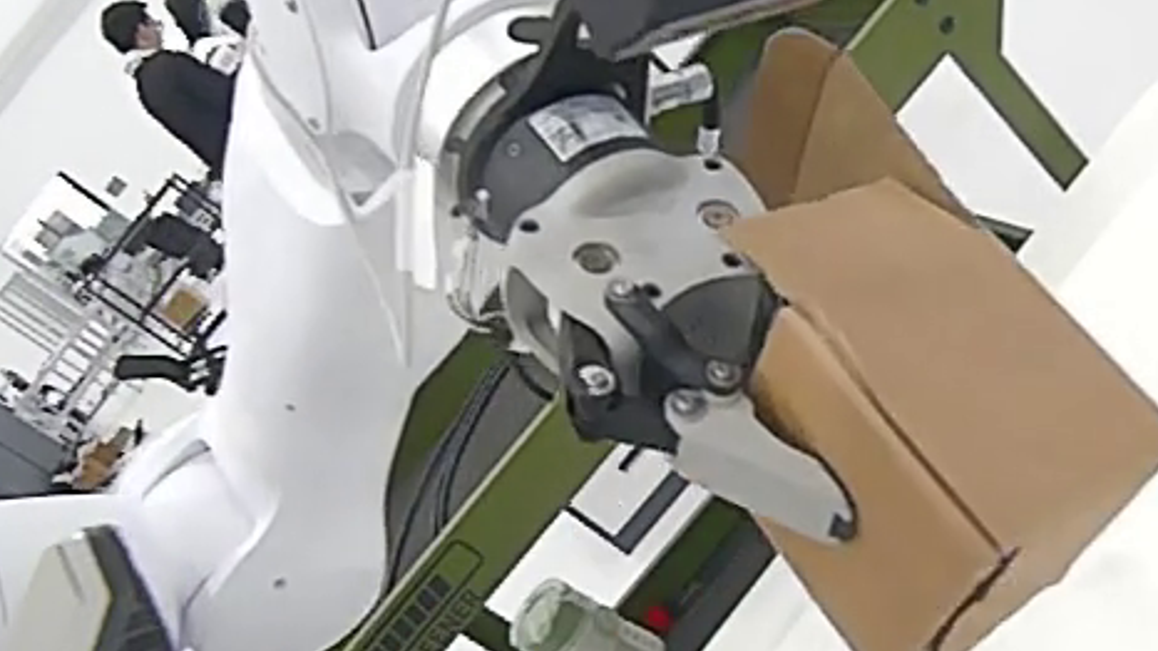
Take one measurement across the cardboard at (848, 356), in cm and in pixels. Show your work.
Physical size ≈ 12.2 cm
Edge pixels: (736, 230), (1052, 583)
Apparent size = sqrt((1052 - 736)^2 + (583 - 230)^2) = 474 px
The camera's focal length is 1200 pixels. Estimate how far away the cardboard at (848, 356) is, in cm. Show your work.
Distance from the camera = focal length * physical size / apparent size = 1200 * 12.2 / 474 = 30.9 cm
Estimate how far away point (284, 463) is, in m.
0.490
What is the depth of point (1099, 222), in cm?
79.4
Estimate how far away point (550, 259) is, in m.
0.322
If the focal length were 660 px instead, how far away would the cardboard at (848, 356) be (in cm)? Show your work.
Distance from the camera = focal length * physical size / apparent size = 660 * 12.2 / 474 = 17.0 cm
